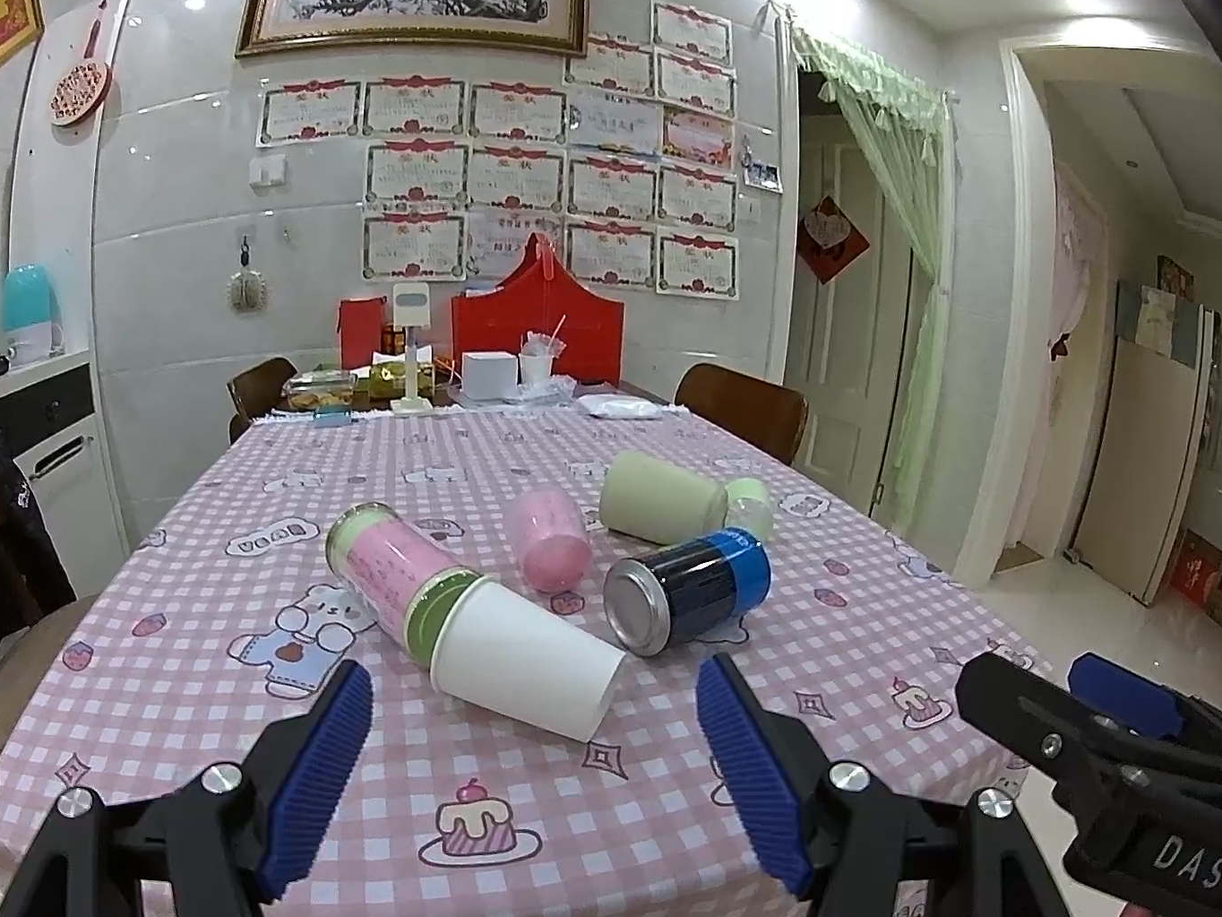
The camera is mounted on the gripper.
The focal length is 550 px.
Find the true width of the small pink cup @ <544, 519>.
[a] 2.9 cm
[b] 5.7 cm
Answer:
[b] 5.7 cm
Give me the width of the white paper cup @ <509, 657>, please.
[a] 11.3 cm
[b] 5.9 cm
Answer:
[b] 5.9 cm
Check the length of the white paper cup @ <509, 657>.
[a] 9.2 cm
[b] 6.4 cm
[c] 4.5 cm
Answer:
[a] 9.2 cm
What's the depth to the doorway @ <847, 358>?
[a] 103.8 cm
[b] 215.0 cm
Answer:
[b] 215.0 cm
